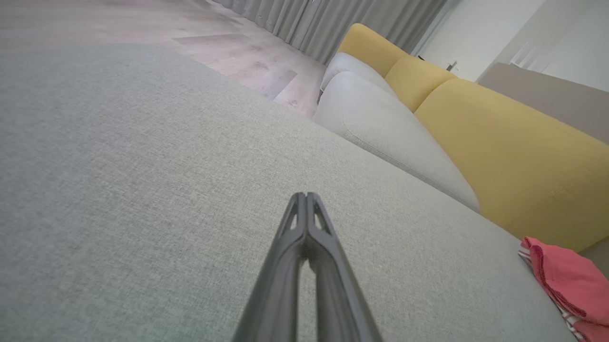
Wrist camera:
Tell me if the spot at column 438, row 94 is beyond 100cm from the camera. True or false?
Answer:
true
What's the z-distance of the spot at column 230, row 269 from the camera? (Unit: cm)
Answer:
It's about 15.6cm away.
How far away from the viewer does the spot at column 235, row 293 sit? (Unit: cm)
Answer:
Roughly 14.7cm from the viewpoint.
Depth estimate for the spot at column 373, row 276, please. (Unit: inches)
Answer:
It's roughly 8.2in from the lens.
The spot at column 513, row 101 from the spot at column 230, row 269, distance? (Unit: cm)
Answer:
~130.0cm
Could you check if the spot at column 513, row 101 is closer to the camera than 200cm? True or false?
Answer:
true
